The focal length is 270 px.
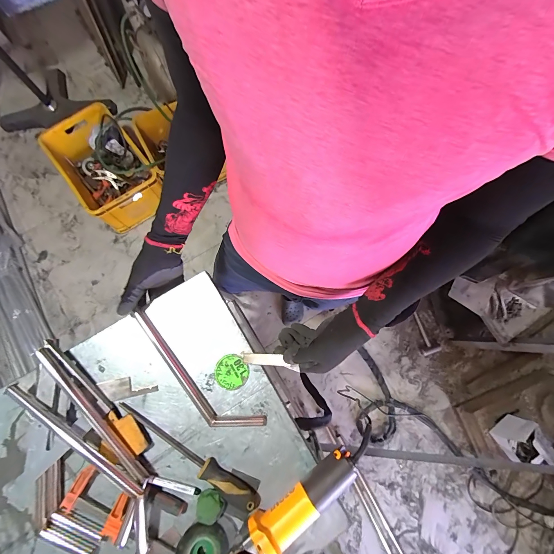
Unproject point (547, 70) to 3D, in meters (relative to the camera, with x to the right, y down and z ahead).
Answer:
(0.147, -0.112, 0.149)

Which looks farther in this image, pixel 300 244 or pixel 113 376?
pixel 113 376

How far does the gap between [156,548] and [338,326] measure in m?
0.51

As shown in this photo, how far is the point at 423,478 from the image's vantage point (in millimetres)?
1318

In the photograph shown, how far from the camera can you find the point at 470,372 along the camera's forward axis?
4.753 ft

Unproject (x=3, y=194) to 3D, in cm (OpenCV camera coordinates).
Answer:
(-157.5, -47.4, 157.8)

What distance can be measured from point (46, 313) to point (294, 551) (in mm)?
1584

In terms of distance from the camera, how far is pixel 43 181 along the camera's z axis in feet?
5.34

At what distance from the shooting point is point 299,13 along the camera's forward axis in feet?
0.54

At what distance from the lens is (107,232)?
5.086 feet

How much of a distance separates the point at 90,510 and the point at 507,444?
1517 mm

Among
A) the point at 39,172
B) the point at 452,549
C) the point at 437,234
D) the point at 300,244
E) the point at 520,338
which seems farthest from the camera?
the point at 39,172

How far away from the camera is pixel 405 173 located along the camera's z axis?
0.22 m

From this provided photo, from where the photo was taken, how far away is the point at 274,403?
1.767 feet

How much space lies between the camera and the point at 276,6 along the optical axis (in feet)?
0.55

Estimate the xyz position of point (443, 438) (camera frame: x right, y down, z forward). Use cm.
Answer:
(82.4, 79.9, 135.6)

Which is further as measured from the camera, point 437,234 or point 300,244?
point 437,234

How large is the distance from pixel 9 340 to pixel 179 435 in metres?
1.48

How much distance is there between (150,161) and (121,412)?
48.01 inches

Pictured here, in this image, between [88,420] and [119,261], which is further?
[119,261]

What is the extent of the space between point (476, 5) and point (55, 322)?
1831 mm

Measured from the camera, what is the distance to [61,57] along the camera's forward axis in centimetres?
181.6

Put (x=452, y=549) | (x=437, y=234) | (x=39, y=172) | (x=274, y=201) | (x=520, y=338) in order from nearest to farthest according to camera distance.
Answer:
(x=274, y=201) < (x=437, y=234) < (x=520, y=338) < (x=452, y=549) < (x=39, y=172)
